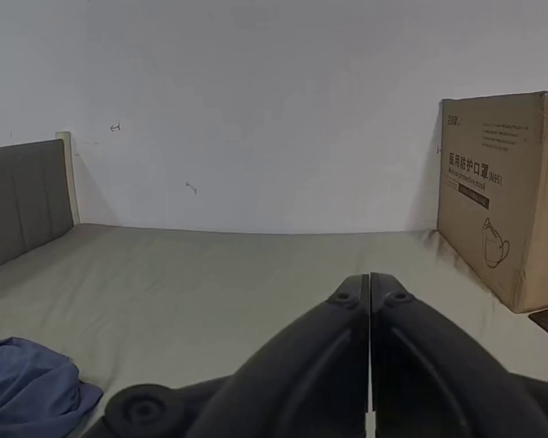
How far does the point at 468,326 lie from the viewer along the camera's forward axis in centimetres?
57.0

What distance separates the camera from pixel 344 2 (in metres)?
0.927

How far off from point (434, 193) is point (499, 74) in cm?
52.8

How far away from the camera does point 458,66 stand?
36.35 inches

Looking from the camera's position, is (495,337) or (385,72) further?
(385,72)

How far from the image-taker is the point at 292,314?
0.709 meters

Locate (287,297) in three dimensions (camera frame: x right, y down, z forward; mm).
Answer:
(26, 188, 781)

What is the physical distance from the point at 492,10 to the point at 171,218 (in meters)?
1.482

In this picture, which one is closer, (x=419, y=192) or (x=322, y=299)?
(x=322, y=299)

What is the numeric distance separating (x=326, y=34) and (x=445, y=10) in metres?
0.455

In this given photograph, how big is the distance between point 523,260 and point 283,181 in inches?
31.98

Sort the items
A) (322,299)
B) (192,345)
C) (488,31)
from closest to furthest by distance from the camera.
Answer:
1. (192,345)
2. (322,299)
3. (488,31)

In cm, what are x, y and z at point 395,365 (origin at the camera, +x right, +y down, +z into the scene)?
(3.1, 4.2, 8.2)

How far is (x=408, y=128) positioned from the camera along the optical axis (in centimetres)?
103.3

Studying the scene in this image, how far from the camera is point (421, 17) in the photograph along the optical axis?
35.11 inches

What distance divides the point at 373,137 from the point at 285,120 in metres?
0.313

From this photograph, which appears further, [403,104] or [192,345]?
[403,104]

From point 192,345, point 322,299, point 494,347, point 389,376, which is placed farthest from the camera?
point 322,299

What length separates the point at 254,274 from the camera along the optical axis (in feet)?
2.962

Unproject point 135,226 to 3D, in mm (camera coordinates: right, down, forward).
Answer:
(-579, 51, 1309)

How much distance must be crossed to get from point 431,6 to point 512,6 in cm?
35.5

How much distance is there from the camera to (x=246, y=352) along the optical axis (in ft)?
1.960

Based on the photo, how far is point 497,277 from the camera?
65.7 centimetres
